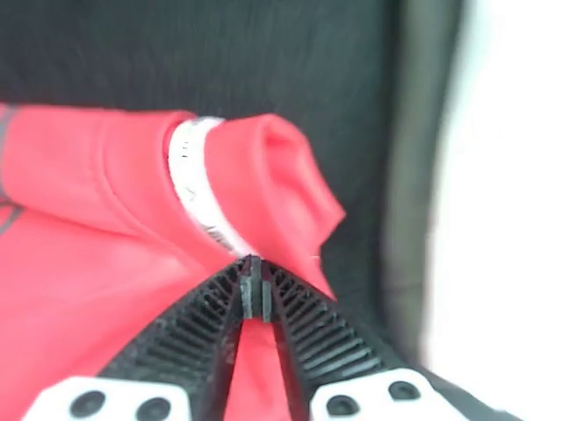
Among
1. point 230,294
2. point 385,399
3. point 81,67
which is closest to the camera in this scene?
point 385,399

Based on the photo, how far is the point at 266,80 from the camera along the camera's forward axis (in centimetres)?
14.5

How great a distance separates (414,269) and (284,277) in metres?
0.06

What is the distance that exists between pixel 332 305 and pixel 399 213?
56 mm

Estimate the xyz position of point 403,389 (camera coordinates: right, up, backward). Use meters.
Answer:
(0.025, -0.036, -0.078)

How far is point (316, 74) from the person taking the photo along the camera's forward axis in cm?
14.5

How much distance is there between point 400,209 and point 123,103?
10.8cm

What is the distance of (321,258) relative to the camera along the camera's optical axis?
155 mm

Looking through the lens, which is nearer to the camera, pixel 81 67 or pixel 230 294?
pixel 230 294

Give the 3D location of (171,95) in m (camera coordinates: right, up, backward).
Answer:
(-0.038, 0.040, -0.145)

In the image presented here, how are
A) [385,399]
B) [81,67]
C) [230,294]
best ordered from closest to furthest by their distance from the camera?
[385,399] → [230,294] → [81,67]

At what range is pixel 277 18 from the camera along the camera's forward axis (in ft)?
0.47

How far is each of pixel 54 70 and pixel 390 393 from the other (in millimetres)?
147

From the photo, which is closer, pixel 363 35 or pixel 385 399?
pixel 385 399

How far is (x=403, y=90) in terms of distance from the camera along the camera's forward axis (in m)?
0.14

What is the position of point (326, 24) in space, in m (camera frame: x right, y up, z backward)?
(0.018, 0.064, -0.143)

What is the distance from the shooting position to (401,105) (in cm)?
14.2

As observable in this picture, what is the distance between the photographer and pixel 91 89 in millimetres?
144

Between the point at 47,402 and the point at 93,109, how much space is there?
4.16 inches

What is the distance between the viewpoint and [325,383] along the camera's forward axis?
0.262 feet

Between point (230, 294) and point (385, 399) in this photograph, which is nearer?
point (385, 399)

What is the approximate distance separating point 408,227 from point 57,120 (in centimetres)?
12.6

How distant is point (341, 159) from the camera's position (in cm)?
15.0
